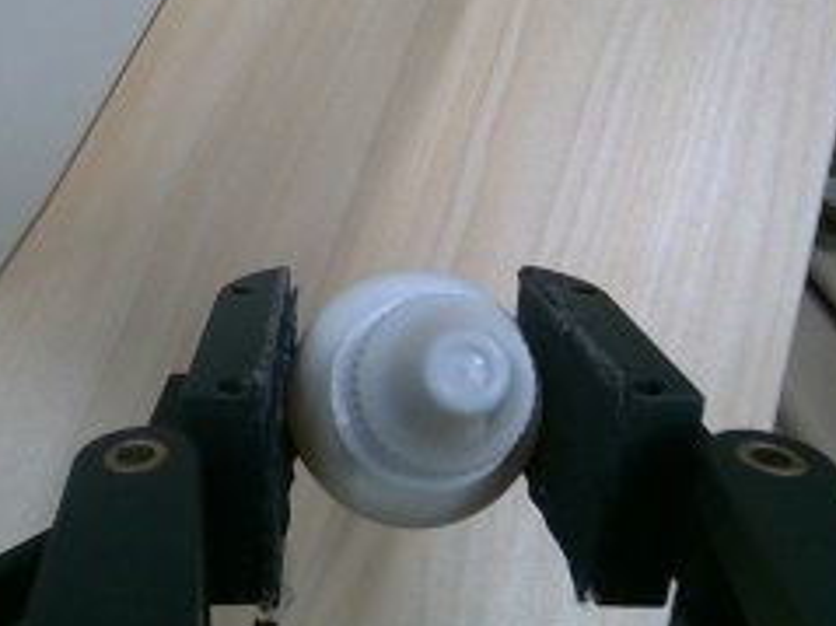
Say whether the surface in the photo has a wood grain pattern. Yes, the surface has a light wood grain pattern.
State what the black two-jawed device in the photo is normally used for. It is used for grasping and holding objects.
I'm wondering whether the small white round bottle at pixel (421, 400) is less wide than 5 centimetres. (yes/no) yes
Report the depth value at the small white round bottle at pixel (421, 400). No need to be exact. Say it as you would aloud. eight centimetres
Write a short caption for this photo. Gripper holding a white bottle
